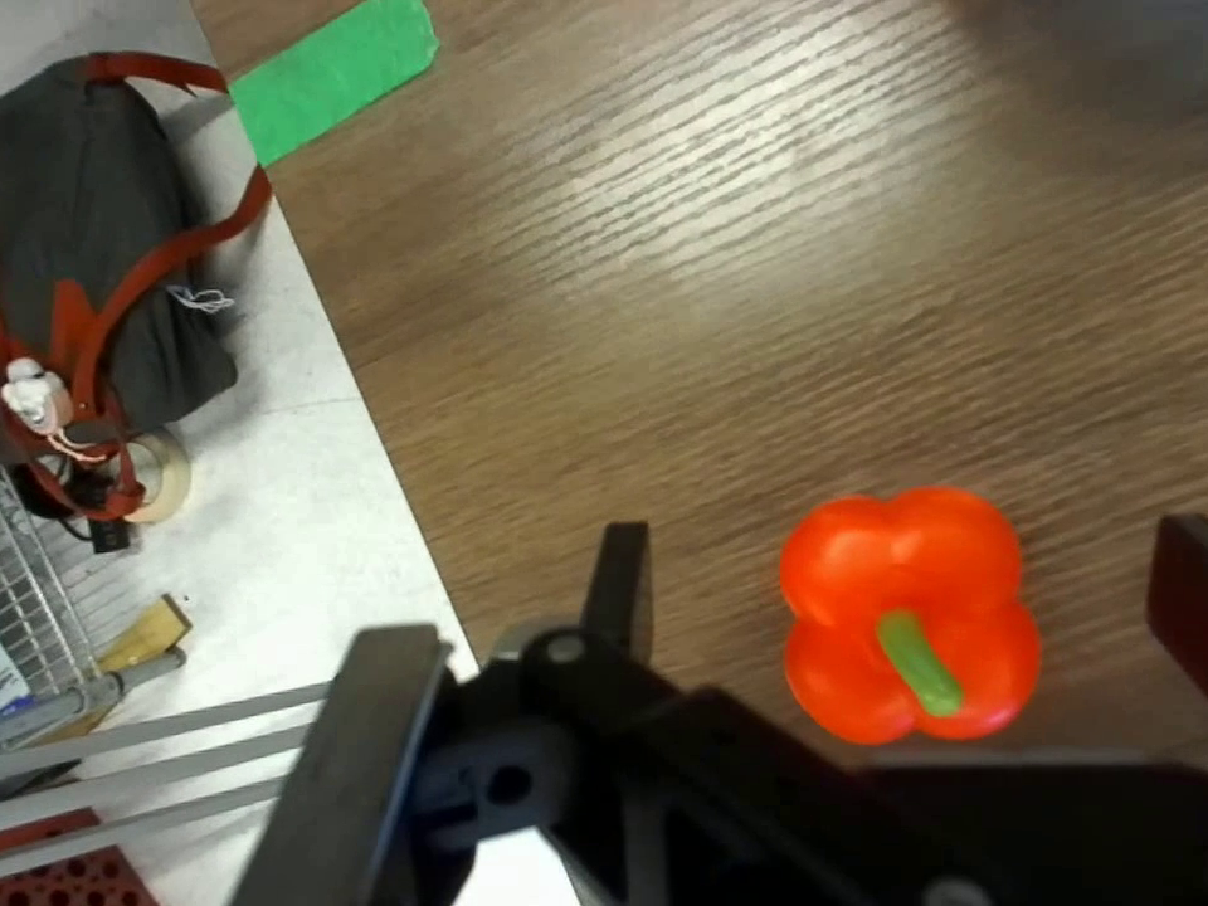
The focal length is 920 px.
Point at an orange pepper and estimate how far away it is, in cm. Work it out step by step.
Position in the image: (916, 643)
Edges: (903, 494), (917, 729)
Apparent size = sqrt((917 - 903)^2 + (729 - 494)^2) = 235 px
Actual size: about 4.6 cm
Depth = focal length * actual size / apparent size = 920 * 4.6 / 235 = 18.0 cm
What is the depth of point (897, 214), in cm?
22.0
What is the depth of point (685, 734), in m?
0.091
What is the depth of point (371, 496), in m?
1.010
